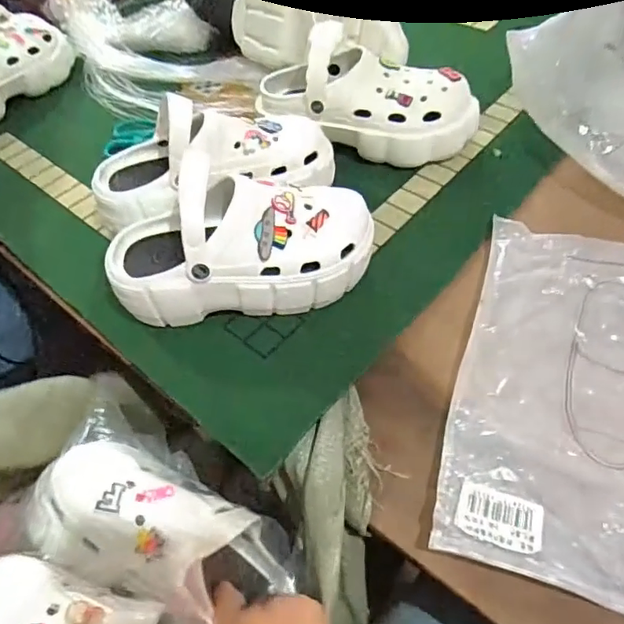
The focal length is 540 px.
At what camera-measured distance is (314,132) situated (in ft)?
1.921

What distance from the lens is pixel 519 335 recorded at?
1.664 feet

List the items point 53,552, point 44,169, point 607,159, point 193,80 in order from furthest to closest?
point 193,80, point 44,169, point 607,159, point 53,552

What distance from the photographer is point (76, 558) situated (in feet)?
1.328

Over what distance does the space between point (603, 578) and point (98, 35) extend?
0.944 meters

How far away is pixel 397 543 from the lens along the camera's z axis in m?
0.428

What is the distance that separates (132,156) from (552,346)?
1.543 feet

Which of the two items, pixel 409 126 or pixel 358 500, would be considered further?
pixel 409 126

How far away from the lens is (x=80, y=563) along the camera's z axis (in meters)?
0.404

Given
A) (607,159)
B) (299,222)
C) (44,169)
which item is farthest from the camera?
(44,169)

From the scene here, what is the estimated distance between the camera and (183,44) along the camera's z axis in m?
0.832

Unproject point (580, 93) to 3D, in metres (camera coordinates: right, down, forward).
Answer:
(0.308, -0.251, 0.619)

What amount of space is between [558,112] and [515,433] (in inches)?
14.95

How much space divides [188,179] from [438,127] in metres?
0.316

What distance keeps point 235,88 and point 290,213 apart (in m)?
0.393

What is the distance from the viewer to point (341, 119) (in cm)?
62.6

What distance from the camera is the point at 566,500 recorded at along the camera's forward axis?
1.366ft

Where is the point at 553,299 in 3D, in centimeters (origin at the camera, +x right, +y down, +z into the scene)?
(23.5, -1.2, 52.6)

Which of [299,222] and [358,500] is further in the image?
[299,222]

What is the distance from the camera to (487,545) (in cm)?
39.5

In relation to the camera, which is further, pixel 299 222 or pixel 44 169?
pixel 44 169

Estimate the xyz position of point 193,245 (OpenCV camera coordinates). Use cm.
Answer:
(-10.2, -5.7, 46.5)

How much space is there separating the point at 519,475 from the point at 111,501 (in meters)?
0.316
